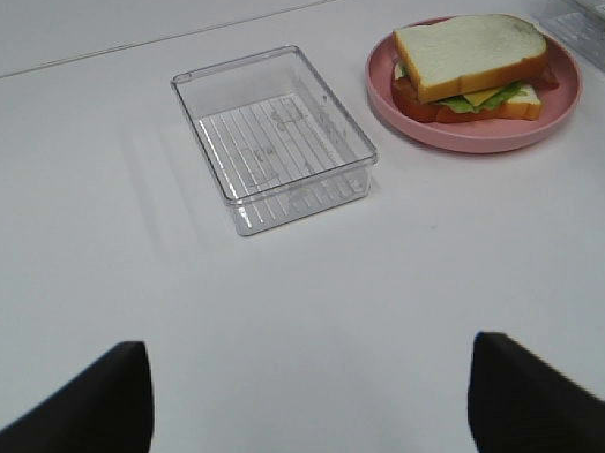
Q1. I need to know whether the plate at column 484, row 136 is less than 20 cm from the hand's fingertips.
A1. no

